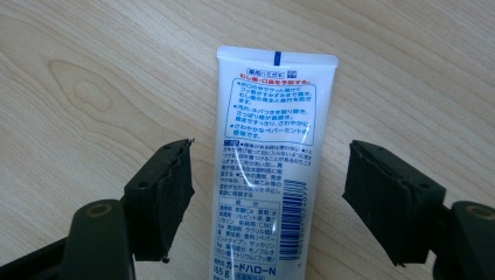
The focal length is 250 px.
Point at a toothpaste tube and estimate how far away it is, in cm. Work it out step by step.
Location: (273, 83)
Opposite edges: (214, 162), (317, 166)
Span in pixels = √((317 − 214)² + (166 − 162)²) = 103 px
True span ≈ 4.8 cm
Distance from the camera = focal length × true span / span in pixels = 250 × 4.8 / 103 = 11.7 cm
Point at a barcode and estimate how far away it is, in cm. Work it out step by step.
Location: (294, 188)
Opposite edges: (289, 259), (295, 181)
Span in pixels = √((295 − 289)² + (259 − 181)²) = 78 px
True span ≈ 3.3 cm
Distance from the camera = focal length × true span / span in pixels = 250 × 3.3 / 78 = 10.6 cm
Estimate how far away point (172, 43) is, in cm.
14.0
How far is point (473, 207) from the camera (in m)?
0.064
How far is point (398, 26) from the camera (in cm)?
13.5
